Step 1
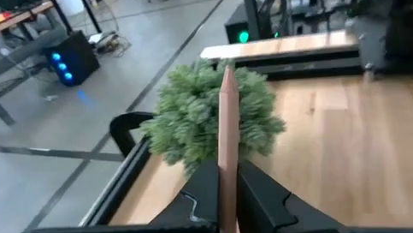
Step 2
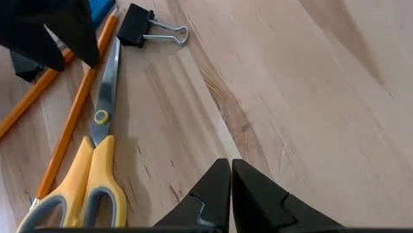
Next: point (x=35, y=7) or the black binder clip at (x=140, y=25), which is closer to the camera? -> The closer one is point (x=35, y=7).
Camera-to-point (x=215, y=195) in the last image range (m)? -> Approximately 0.07 m.
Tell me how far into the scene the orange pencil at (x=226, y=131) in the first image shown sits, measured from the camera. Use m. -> The camera is 0.09 m from the orange pencil at (x=226, y=131) in the first image shown.
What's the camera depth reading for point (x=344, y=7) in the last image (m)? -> Looks like 0.20 m.
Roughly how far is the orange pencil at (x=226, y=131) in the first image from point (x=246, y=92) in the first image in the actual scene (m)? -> Estimated: 0.18 m.
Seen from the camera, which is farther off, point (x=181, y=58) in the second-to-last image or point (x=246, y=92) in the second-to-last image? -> Point (x=181, y=58) in the second-to-last image sits farther back.
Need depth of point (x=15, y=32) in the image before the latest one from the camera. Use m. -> About 3.40 m from the camera.
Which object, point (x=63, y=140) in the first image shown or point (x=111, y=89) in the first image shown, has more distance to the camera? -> point (x=111, y=89) in the first image shown
